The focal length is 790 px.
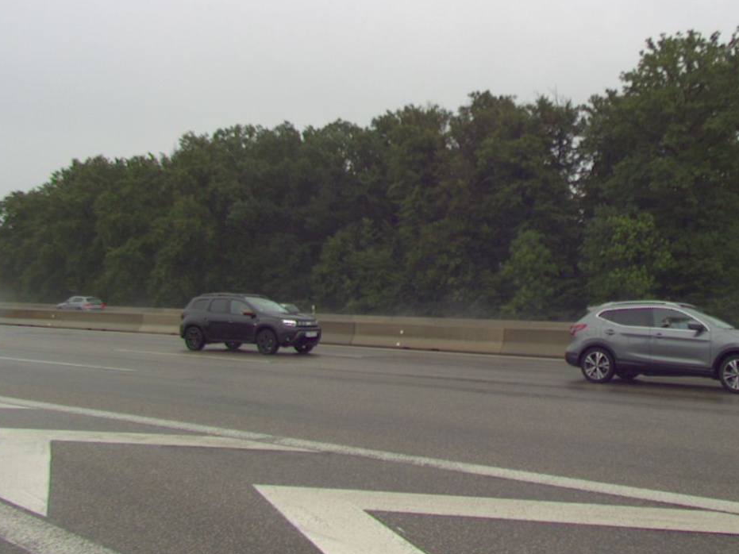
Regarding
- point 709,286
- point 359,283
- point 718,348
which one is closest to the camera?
point 718,348

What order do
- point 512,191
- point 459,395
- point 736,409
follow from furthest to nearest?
point 512,191, point 459,395, point 736,409

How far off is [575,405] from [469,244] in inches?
2379

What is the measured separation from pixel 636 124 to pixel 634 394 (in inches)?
2260

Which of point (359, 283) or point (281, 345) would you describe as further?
point (359, 283)

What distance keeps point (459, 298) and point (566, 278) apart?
37.7 ft

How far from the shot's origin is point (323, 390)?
1320 centimetres

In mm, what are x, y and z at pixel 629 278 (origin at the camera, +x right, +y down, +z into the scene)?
(21612, 116, 63695)

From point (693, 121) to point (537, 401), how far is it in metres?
59.3

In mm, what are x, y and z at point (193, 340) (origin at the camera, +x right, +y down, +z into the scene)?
(-5028, 1780, 23591)

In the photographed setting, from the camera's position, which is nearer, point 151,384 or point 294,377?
point 151,384

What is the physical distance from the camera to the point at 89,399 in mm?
11472

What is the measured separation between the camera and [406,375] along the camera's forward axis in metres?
16.5

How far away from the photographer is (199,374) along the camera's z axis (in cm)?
1621

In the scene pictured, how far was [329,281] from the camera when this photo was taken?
79.9m

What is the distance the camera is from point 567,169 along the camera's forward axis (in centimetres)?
7683

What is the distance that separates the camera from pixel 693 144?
225 ft

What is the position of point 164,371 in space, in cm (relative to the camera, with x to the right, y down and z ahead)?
(-410, 184, 1662)

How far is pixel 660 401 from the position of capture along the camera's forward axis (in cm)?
1181

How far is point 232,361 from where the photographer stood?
65.7ft

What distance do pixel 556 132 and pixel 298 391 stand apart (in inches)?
2650

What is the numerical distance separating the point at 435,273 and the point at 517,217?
939 cm

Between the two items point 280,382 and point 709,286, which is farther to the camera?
point 709,286
